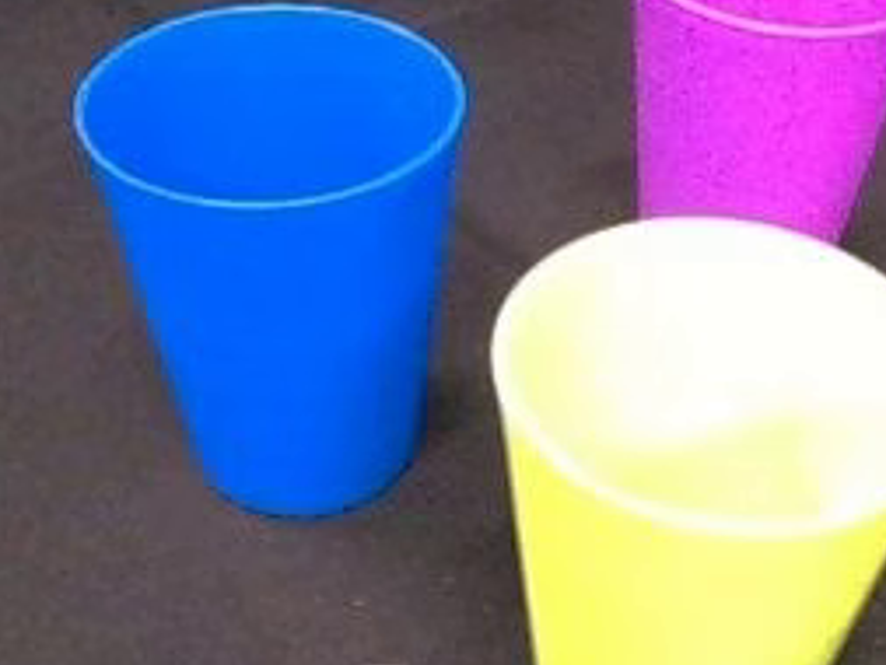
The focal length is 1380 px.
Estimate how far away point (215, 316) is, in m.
0.227
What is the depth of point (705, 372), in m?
0.224
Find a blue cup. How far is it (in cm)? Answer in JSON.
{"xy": [278, 253], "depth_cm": 21.5}
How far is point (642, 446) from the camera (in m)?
0.229
